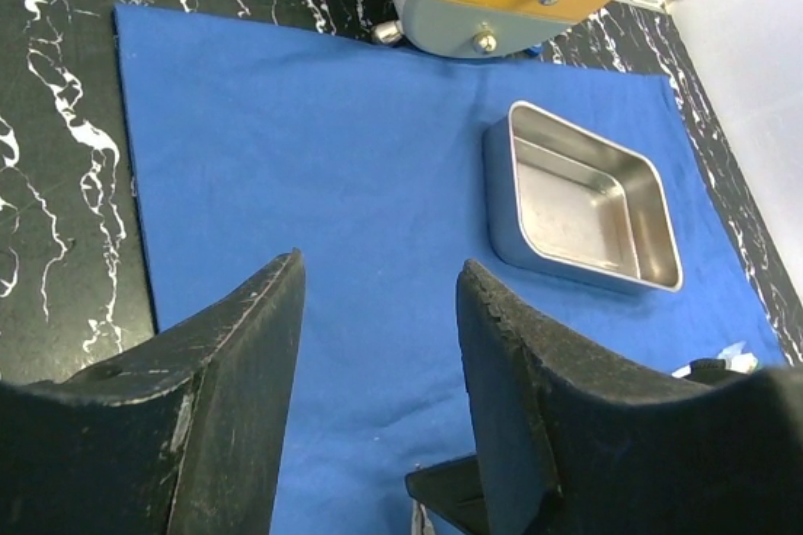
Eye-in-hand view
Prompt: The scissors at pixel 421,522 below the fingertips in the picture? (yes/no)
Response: Yes.

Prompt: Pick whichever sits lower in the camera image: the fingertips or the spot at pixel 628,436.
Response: The spot at pixel 628,436.

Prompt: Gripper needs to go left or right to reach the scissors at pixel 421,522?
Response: Right.

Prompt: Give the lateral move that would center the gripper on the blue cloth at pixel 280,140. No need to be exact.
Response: 8 cm to the left.

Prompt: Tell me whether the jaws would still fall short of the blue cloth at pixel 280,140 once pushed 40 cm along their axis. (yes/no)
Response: No.

